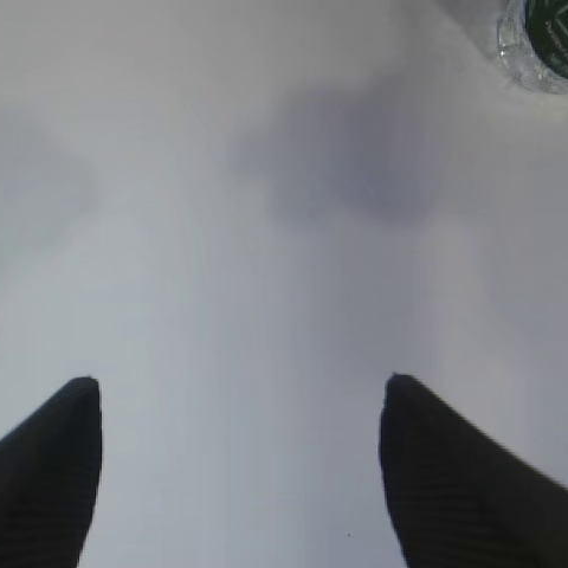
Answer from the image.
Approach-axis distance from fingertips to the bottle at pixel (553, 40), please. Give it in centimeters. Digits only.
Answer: 16.6
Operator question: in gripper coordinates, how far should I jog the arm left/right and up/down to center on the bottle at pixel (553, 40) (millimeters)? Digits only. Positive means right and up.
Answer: (133, 72)
